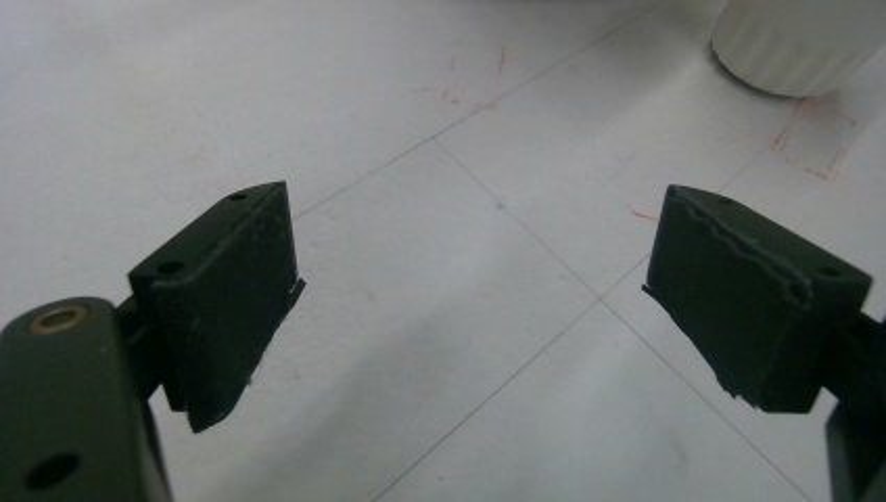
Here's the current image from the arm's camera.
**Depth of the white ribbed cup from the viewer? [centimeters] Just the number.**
18.7

